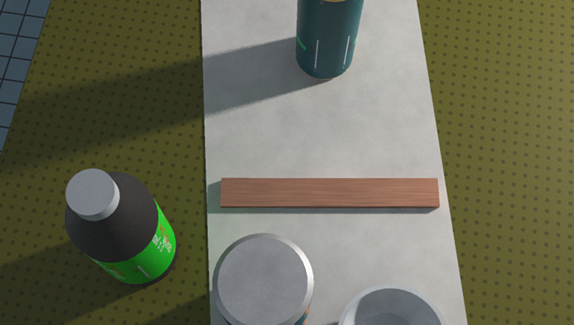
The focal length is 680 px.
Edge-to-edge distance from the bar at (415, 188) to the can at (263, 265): 5 centimetres
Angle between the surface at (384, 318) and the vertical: 90 degrees
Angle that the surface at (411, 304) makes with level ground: 59 degrees
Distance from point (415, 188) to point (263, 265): 19 centimetres
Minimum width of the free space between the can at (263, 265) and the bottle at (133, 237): 5 centimetres
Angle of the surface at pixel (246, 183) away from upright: 90 degrees
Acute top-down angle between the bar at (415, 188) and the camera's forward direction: 89 degrees
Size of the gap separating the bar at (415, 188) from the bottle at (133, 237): 4 centimetres
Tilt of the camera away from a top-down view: 20 degrees
